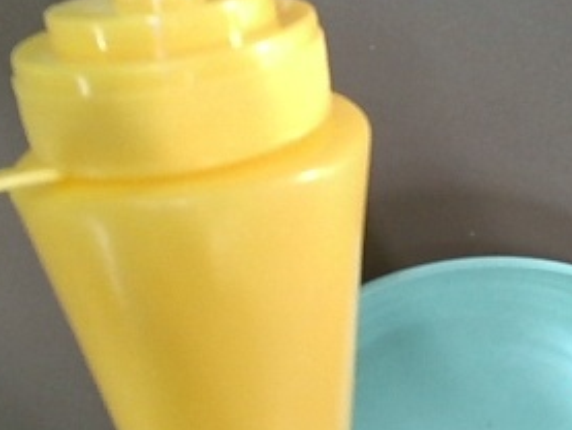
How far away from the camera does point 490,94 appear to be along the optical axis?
0.857 feet

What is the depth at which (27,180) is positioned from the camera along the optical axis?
0.093 meters

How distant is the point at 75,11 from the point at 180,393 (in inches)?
1.78

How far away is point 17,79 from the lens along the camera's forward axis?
93 millimetres

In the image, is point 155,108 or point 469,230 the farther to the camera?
point 469,230

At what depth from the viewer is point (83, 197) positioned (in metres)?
0.088

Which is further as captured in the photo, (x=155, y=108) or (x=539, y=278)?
(x=539, y=278)

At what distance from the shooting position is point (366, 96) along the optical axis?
10.44 inches

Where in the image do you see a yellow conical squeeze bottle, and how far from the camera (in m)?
(201, 366), 0.092 m

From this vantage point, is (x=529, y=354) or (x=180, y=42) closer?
(x=180, y=42)

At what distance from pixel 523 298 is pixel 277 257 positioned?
0.640ft

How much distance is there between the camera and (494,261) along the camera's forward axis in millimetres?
249

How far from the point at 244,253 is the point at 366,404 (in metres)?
0.217

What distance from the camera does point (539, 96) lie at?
0.260m

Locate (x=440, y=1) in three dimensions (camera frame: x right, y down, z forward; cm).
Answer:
(4.9, -6.6, 25.5)

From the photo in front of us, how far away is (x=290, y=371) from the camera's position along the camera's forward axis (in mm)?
95

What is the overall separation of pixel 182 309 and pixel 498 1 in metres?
0.197

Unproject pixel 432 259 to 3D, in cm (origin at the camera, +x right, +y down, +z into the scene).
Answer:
(5.2, 1.6, 28.0)
